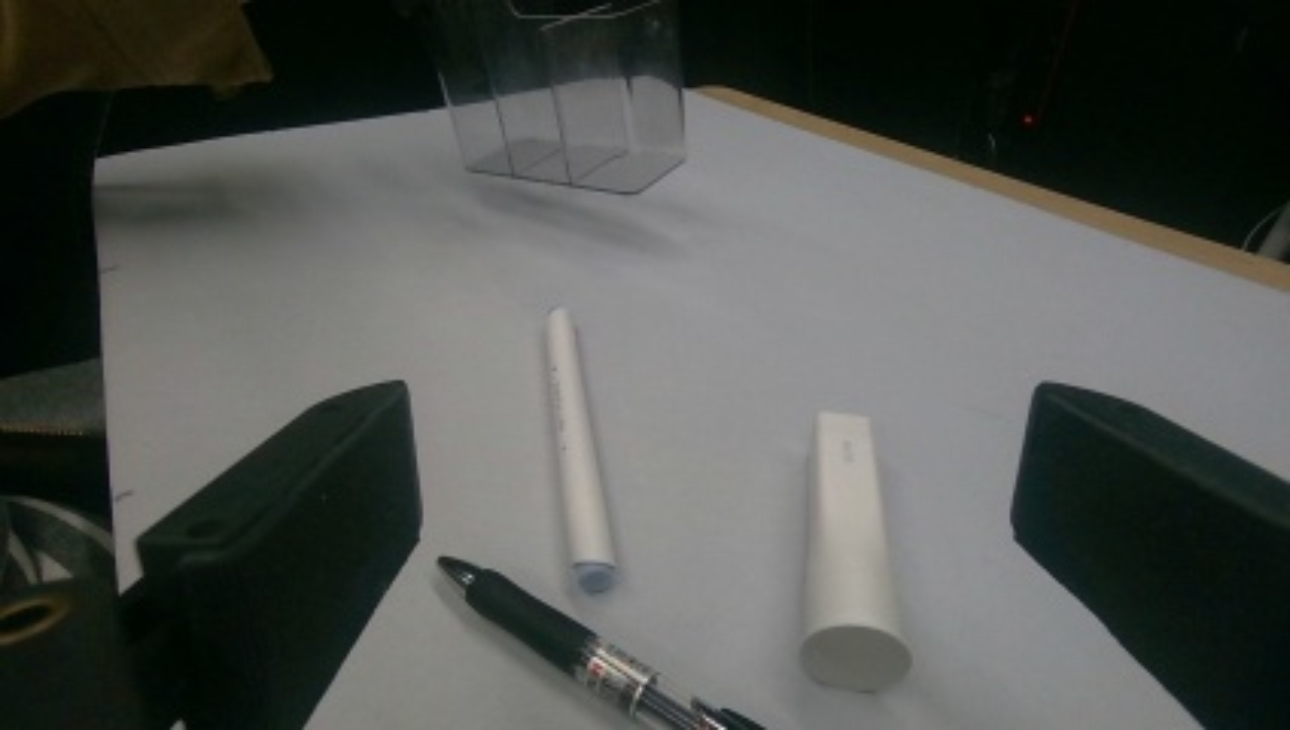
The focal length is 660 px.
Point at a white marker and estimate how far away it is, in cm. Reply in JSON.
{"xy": [579, 466], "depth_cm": 21.7}
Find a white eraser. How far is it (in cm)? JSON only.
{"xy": [856, 658], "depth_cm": 16.0}
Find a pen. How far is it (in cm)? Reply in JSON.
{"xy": [606, 670], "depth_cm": 16.3}
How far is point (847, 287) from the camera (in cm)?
34.2
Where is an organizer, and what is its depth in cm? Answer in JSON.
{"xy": [558, 71], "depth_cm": 32.1}
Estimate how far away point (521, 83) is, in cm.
33.4
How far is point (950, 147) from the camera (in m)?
1.64
